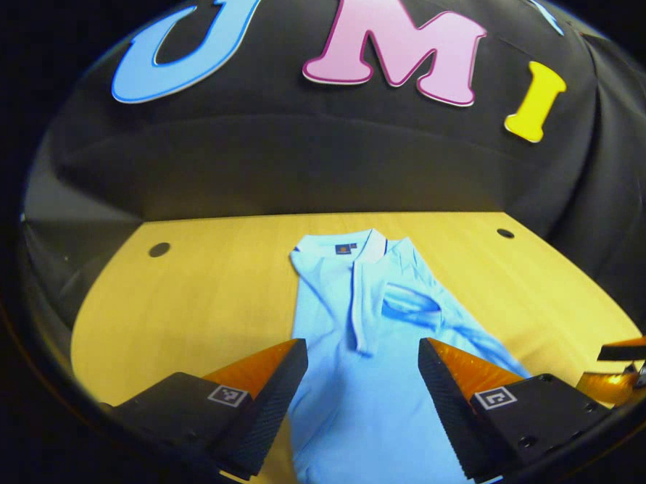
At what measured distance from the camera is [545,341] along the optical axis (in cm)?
18.3

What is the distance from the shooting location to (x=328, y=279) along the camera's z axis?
31.9 cm

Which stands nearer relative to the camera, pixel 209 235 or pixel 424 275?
pixel 424 275

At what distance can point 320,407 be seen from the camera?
0.545 feet

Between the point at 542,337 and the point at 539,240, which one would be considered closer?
the point at 542,337

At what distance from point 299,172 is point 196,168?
0.220 meters

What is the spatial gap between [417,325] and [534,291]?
262 mm

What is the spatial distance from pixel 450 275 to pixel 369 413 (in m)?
0.275

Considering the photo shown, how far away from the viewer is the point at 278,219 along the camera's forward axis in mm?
503

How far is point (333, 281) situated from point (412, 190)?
330 mm

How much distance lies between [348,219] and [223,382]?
461 millimetres

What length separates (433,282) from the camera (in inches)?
12.04

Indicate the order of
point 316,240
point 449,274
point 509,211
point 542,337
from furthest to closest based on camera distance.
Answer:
1. point 509,211
2. point 316,240
3. point 449,274
4. point 542,337

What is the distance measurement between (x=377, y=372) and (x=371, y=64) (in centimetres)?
50.3

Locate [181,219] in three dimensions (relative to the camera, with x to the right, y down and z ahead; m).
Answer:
(-0.358, -0.060, 0.502)

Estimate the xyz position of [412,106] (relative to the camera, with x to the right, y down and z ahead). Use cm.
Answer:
(15.5, -29.2, 34.1)

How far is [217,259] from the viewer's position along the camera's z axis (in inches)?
14.76

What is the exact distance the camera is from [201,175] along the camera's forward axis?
1.370ft

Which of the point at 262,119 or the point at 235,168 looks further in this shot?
the point at 235,168

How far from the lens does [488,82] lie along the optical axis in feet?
0.922

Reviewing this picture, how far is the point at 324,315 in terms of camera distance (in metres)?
0.267

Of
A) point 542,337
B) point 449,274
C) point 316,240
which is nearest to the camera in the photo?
point 542,337

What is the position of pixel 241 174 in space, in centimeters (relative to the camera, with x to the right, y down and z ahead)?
(-16.9, -15.1, 43.4)
